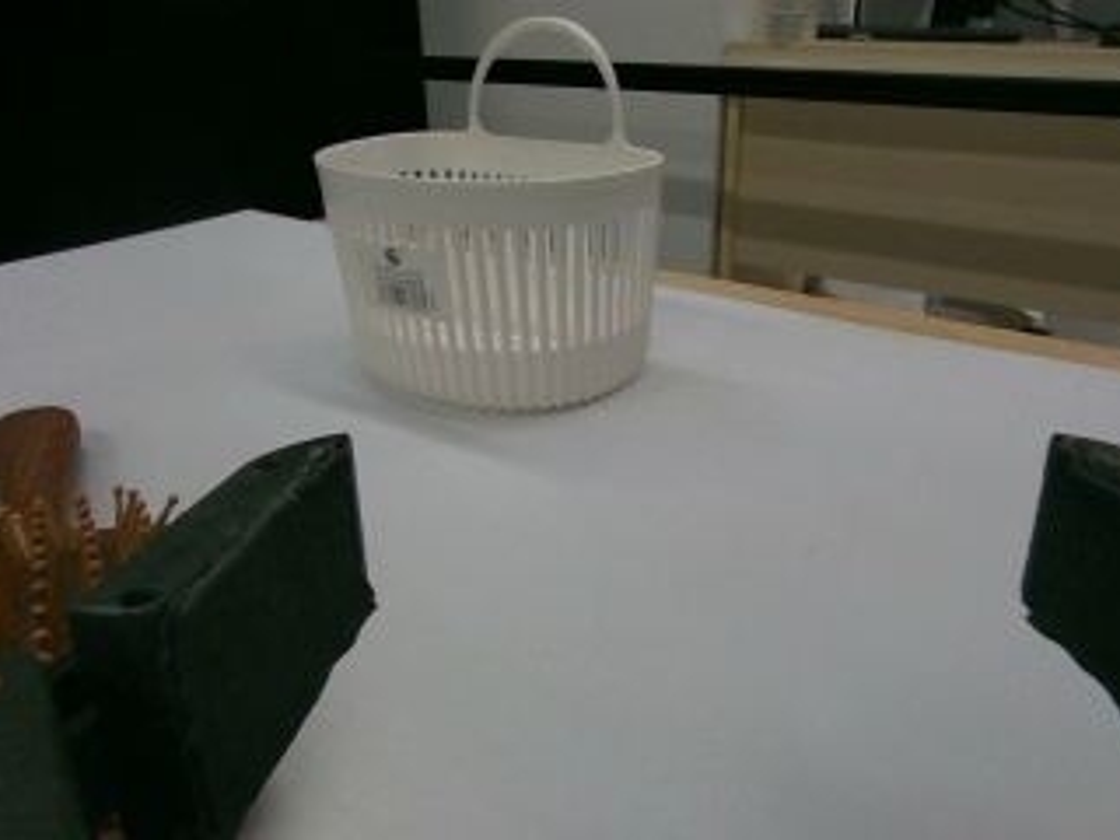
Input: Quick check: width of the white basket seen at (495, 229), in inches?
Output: The white basket seen at (495, 229): about 5.5in.
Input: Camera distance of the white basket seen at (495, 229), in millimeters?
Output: Its depth is about 289mm.
